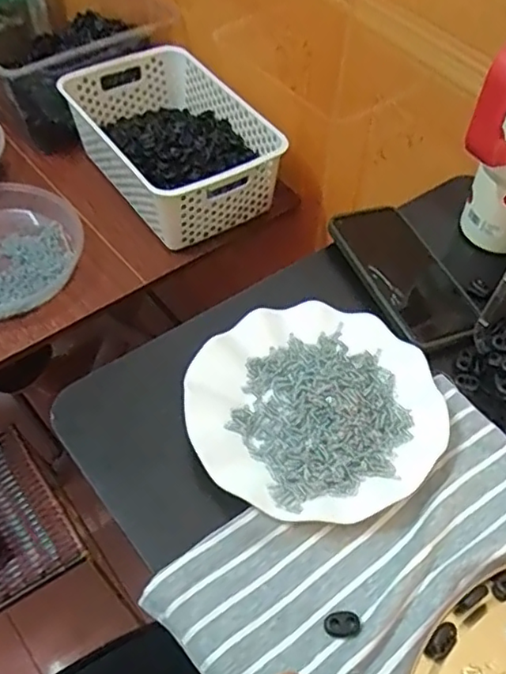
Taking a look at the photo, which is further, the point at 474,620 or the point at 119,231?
the point at 119,231

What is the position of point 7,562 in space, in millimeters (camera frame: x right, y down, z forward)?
(-330, 306, 811)

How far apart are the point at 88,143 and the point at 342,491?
74.0cm

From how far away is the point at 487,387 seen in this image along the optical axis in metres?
0.47

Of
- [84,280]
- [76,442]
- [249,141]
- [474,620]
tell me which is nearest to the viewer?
[474,620]

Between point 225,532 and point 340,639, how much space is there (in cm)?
9.8

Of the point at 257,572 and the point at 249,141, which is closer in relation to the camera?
the point at 257,572

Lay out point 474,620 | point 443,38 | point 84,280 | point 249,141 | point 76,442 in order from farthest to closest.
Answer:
point 249,141
point 84,280
point 443,38
point 76,442
point 474,620

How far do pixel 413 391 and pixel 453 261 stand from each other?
19.5cm

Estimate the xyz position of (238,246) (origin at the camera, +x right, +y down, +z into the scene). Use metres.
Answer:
(-0.021, -0.134, 0.926)

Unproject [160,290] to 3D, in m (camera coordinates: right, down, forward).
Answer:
(-0.134, -0.066, 0.909)

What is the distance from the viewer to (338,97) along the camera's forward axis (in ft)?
2.65

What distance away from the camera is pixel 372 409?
44.1 cm

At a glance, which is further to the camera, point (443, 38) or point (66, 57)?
point (66, 57)

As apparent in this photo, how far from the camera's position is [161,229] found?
2.791 feet

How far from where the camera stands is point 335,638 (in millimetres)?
357

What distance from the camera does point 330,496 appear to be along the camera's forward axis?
39.7cm

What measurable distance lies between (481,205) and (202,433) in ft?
1.10

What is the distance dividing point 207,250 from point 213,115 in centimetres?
23.0

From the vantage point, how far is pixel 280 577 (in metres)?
0.38

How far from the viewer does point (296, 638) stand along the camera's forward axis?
35.8cm

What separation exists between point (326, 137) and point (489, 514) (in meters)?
0.62

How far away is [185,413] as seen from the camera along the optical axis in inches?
16.91
